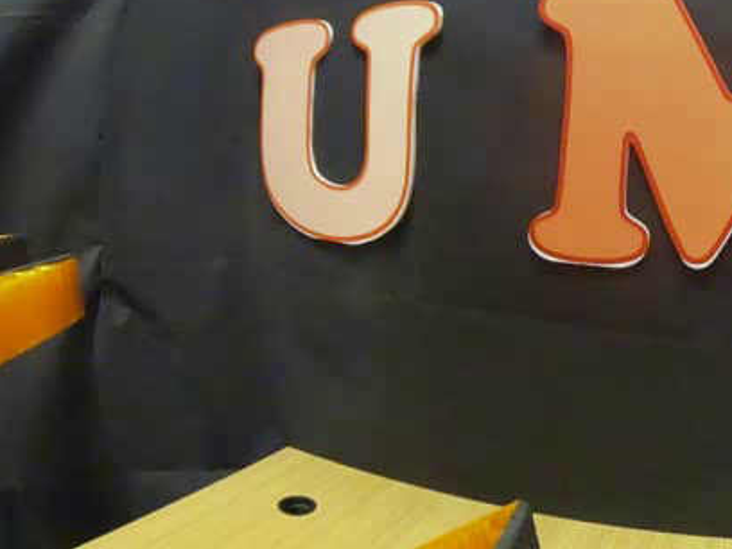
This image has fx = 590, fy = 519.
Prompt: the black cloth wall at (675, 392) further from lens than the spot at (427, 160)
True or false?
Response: false

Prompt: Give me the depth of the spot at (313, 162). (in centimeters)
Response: Roughly 77cm.

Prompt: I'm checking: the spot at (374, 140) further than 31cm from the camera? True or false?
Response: true

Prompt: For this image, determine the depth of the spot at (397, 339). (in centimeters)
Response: It's 74cm away.

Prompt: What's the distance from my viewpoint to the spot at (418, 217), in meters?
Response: About 0.68m.

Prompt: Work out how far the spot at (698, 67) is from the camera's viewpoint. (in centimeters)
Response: Close to 44cm.

